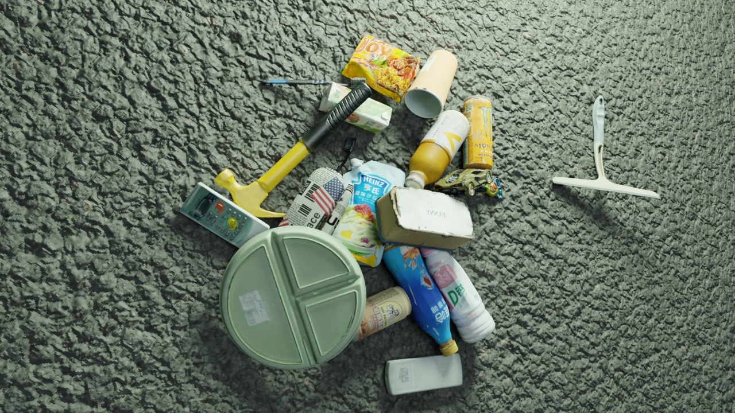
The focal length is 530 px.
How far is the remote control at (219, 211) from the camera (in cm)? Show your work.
Opposite edges: (195, 184), (268, 230)
Physical size across the line of sight: about 13.5 cm
Size in the image = sqrt((268 - 195)^2 + (230 - 184)^2) = 86 px
Depth = focal length * physical size / size in the image = 530 * 13.5 / 86 = 83.2 cm
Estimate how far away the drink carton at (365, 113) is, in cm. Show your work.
Opposite edges: (323, 94), (389, 123)
Physical size across the line of sight: about 13.1 cm
Size in the image = sqrt((389 - 323)^2 + (123 - 94)^2) = 72 px
Depth = focal length * physical size / size in the image = 530 * 13.1 / 72 = 96.4 cm
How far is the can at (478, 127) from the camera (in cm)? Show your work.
Opposite edges: (476, 95), (477, 168)
Physical size across the line of sight: about 14.7 cm
Size in the image = sqrt((477 - 476)^2 + (168 - 95)^2) = 73 px
Depth = focal length * physical size / size in the image = 530 * 14.7 / 73 = 106.7 cm
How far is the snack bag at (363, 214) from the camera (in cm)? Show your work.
Opposite edges: (387, 164), (358, 262)
Physical size across the line of sight: about 18.0 cm
Size in the image = sqrt((387 - 358)^2 + (262 - 164)^2) = 102 px
Depth = focal length * physical size / size in the image = 530 * 18.0 / 102 = 93.5 cm
